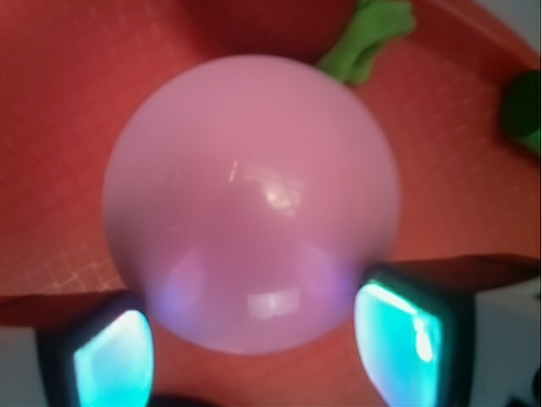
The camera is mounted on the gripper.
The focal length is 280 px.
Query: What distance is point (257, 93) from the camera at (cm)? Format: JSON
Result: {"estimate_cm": 6.8}
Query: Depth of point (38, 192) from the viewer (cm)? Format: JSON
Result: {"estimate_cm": 9.7}
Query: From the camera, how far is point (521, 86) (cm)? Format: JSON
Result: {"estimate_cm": 9.5}
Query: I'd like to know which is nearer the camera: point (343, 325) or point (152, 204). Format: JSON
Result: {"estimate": "point (152, 204)"}
